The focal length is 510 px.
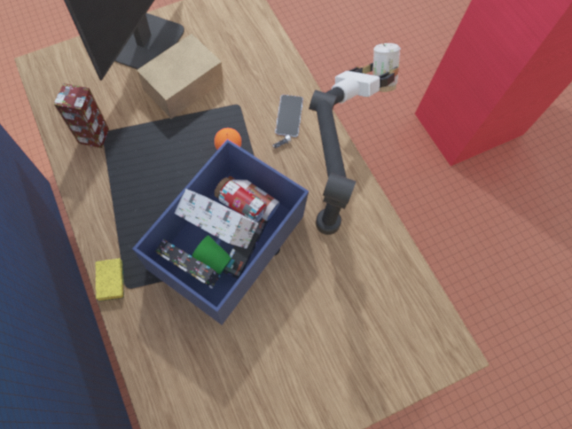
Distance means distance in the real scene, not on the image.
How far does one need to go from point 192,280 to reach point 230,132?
0.44m

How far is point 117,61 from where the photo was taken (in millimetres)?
1632

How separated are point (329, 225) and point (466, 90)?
3.536 feet

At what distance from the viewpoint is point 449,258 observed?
2284 mm

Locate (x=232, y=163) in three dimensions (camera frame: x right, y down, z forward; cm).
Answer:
(-15.1, -14.4, 144.5)

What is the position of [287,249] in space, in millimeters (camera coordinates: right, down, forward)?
(4, 97, 1424)

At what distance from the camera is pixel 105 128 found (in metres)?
1.52

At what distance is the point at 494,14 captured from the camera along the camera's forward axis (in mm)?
1827

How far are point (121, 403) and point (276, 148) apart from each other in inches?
45.94

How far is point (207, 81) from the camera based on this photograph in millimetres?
1563

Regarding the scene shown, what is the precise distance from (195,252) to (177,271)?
0.12 m

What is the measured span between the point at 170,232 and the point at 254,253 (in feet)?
0.78

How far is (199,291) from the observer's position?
135.8cm

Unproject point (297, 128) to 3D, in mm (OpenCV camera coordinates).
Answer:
(34, -260, 1567)

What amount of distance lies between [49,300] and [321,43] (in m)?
1.88

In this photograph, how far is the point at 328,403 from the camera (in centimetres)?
127.4

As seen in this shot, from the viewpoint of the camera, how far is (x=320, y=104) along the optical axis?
130.5 centimetres

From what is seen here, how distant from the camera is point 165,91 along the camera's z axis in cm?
148.5
